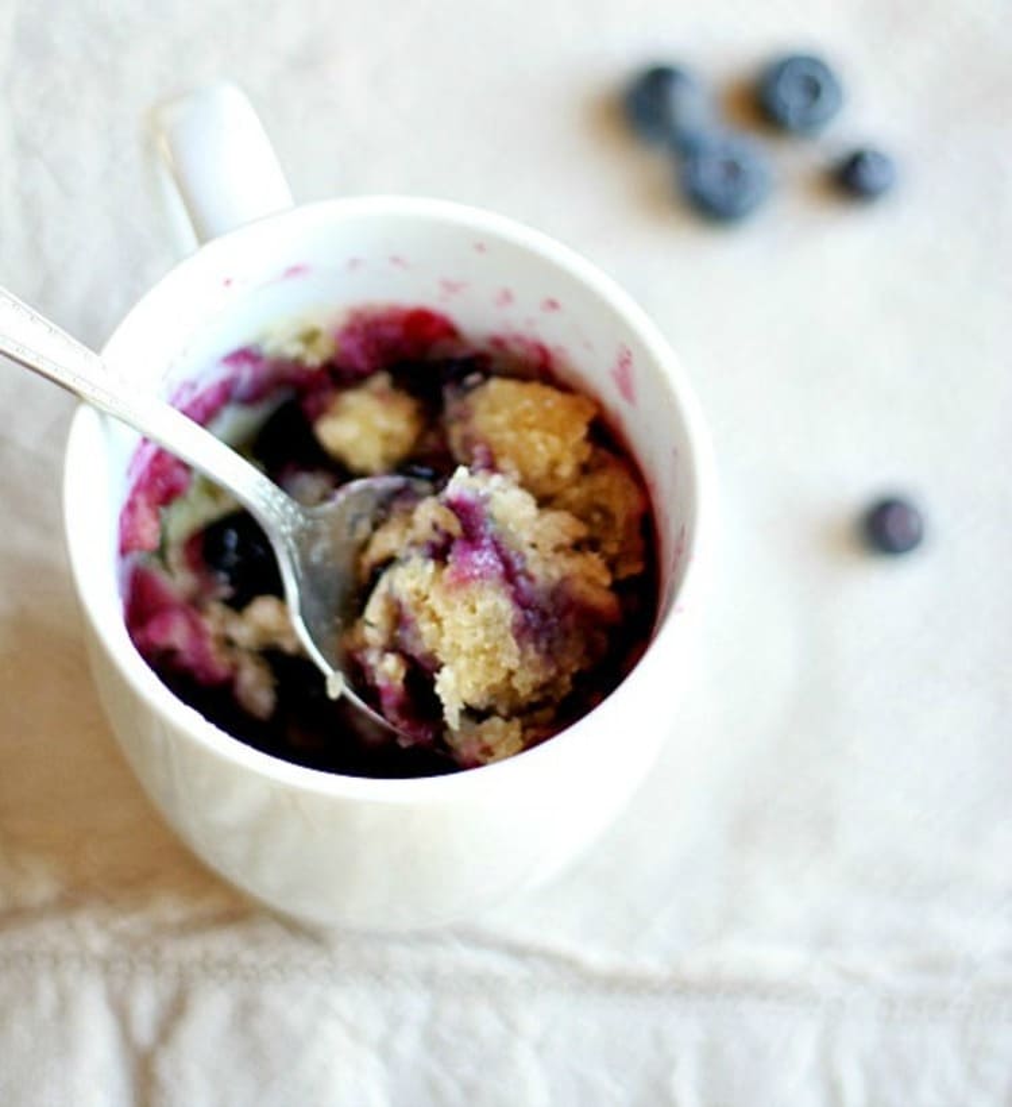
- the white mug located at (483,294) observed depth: 37.2 centimeters
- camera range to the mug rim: 33.1 centimeters
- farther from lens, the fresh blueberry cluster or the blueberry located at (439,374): the fresh blueberry cluster
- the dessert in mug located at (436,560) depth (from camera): 36.0 centimeters
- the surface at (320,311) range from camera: 37.6 centimeters
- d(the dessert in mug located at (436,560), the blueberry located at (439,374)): 3.4 centimeters
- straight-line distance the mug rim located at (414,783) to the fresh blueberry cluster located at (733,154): 16.4 centimeters
